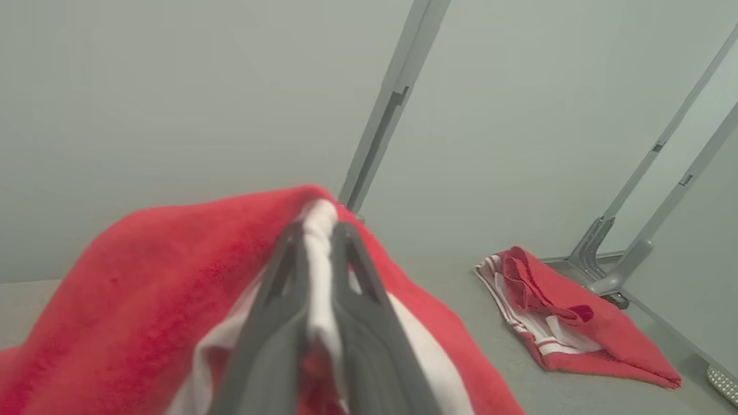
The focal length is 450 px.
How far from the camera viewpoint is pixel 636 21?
3.107 feet

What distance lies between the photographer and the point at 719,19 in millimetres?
1094

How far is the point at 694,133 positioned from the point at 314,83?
1084 millimetres

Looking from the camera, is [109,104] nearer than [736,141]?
Yes

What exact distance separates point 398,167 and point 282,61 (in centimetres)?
31.7

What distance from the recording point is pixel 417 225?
3.185 ft

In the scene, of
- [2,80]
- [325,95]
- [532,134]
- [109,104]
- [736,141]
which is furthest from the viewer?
[736,141]

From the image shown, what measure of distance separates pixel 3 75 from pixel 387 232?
2.227 feet

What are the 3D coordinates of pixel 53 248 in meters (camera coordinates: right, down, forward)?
(-0.428, 0.056, 0.577)

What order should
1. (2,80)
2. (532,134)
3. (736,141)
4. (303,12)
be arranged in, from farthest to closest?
(736,141) > (532,134) > (303,12) > (2,80)

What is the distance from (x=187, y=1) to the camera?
0.501 meters

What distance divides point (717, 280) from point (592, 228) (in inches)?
12.88

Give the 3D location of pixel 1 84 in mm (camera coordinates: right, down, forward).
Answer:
(-393, -132, 445)

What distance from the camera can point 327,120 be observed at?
0.701 meters

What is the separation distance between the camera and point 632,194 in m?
1.340

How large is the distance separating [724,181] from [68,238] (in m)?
1.391

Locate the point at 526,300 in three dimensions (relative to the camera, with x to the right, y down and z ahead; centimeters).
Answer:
(17.0, 10.1, 51.0)

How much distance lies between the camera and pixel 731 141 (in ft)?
3.751

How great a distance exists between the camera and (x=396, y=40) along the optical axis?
688 millimetres

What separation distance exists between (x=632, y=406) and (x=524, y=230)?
772 mm

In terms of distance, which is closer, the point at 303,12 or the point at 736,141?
the point at 303,12

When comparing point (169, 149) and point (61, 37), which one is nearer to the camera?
point (61, 37)

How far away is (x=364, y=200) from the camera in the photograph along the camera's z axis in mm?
848
